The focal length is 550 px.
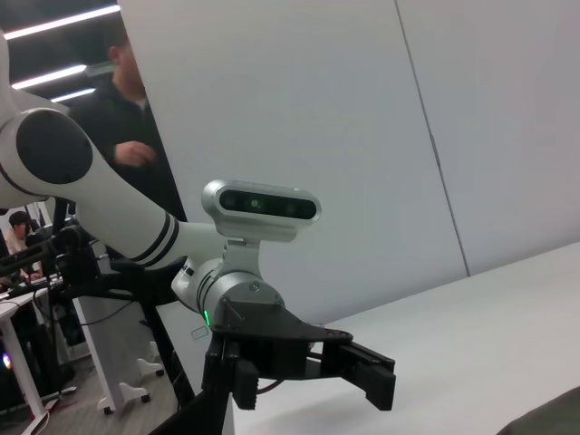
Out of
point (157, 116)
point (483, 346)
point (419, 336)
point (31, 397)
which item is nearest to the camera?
point (483, 346)

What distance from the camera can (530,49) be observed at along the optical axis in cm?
89.3

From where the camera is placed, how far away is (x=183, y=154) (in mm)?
854

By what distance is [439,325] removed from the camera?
0.693 meters

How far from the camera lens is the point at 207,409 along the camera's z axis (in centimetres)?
75.3

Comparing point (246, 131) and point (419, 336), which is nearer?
point (419, 336)

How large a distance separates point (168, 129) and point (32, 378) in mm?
2876

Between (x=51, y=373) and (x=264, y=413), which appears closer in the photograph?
(x=264, y=413)

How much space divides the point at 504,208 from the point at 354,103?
0.988ft

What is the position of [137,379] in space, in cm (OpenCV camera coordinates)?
(-100.4, 101.8, 350.6)

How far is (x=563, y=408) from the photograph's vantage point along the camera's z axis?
39.9cm

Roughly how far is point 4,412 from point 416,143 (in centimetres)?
334.3

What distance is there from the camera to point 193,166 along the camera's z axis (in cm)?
85.6

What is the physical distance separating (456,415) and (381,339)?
0.834 feet

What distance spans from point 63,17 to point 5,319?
7.508ft

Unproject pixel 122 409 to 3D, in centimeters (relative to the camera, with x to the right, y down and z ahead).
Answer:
(-96.6, 106.5, 309.6)

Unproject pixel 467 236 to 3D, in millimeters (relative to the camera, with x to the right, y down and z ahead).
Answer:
(282, 29, 906)

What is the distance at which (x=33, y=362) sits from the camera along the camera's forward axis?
3364mm

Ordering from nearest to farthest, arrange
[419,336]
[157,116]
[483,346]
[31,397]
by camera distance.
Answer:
1. [483,346]
2. [419,336]
3. [157,116]
4. [31,397]

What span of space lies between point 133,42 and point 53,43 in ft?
13.054

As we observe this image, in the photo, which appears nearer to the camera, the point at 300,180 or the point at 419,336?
the point at 419,336

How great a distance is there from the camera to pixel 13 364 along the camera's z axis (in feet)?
10.078

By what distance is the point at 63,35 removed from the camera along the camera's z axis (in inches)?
169.10
